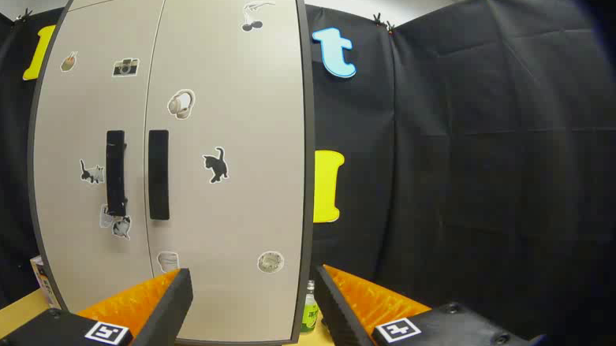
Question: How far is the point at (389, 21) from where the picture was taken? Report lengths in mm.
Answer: 1093 mm

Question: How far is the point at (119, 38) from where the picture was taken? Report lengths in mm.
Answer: 290 mm

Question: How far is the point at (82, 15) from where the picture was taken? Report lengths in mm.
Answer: 250 mm

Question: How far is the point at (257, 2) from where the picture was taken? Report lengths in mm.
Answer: 353 mm

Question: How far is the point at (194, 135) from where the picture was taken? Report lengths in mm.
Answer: 343 mm

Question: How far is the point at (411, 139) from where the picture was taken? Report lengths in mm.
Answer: 1033 mm

